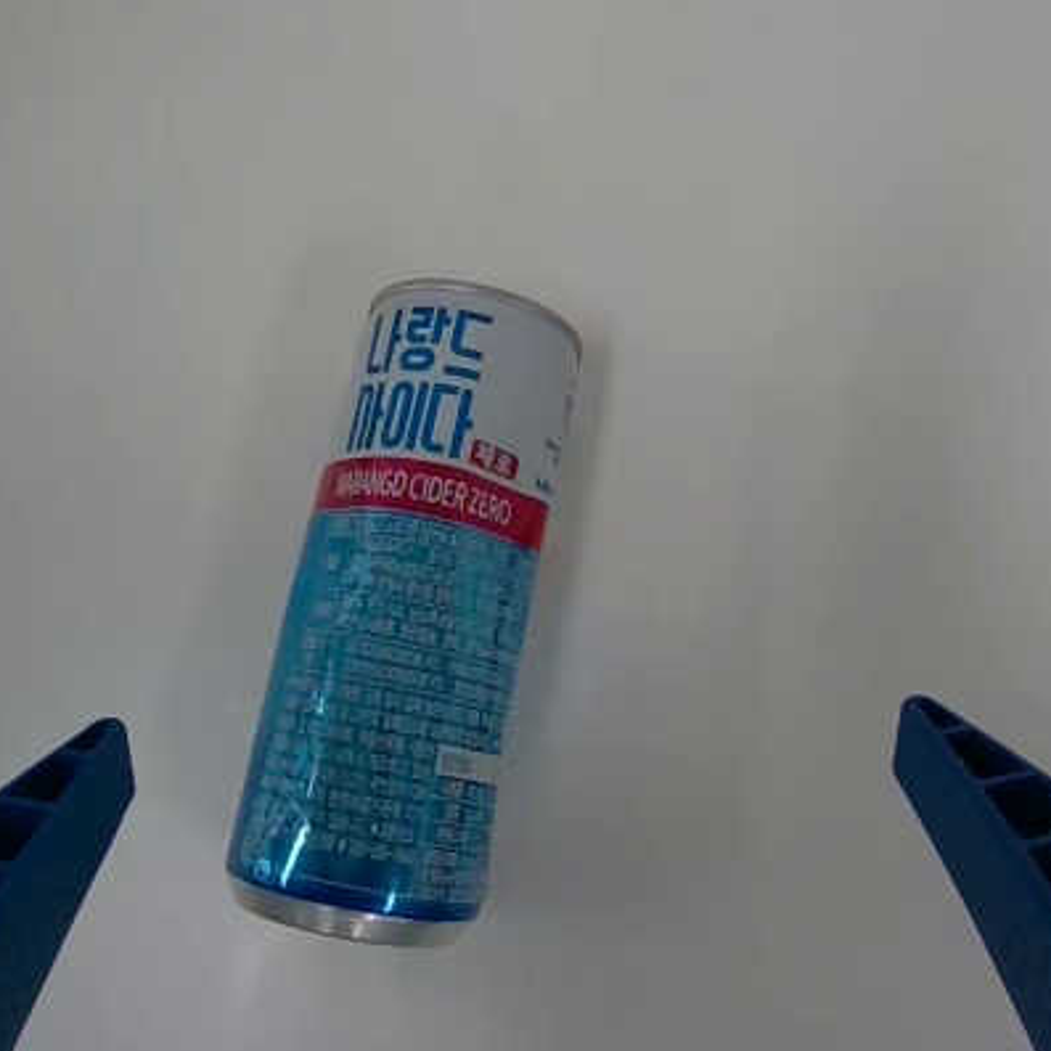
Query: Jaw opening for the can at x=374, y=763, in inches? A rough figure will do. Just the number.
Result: 2
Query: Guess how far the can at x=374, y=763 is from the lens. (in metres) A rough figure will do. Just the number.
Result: 0.20
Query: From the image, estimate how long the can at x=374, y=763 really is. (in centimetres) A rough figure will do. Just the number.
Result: 13
